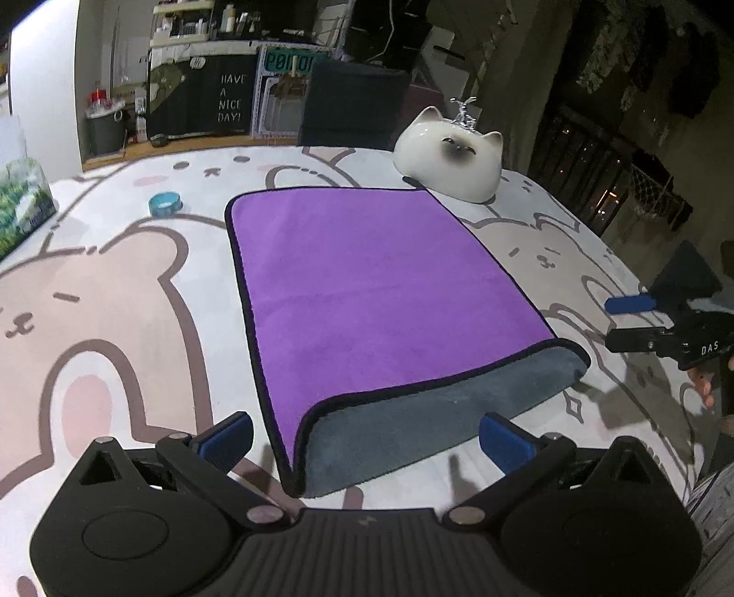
- In three-dimensional space, how far apart are the purple towel at [367, 284] and the dark chair at [353, 103] in mm?
- The direct distance between the purple towel at [367, 284] and the dark chair at [353, 103] works out to 1028 millimeters.
- The dark chair at [353, 103]: more than 2200 millimeters from the lens or not?
- no
- Please tell me the depth of the spot at [190, 145] as seen from the camera. (Unit: mm)
- From the look of it, the spot at [190, 145] is 1543 millimeters from the camera.
- Note to self: check how much farther the purple towel at [367, 284] is from the camera than the spot at [208, 359]. (Unit: mm)
- The extra depth of the purple towel at [367, 284] over the spot at [208, 359] is 81 millimeters.
- Distance of the white ceramic cat at [450, 154] from the lens in mm?
- Relative to the camera, the white ceramic cat at [450, 154] sits at a depth of 445 millimeters.
- How far does the camera sit from the spot at [631, 358] in mm?
- The z-distance from the camera to the spot at [631, 358] is 356 millimeters.
- depth check: the spot at [286, 423] beyond the spot at [316, 100]?
- no
- I'd like to know the distance between the white ceramic cat at [450, 154] and the spot at [503, 236]. (Unit: mm)
- The real-world distance between the white ceramic cat at [450, 154] and the spot at [503, 236] is approximately 145 millimeters.
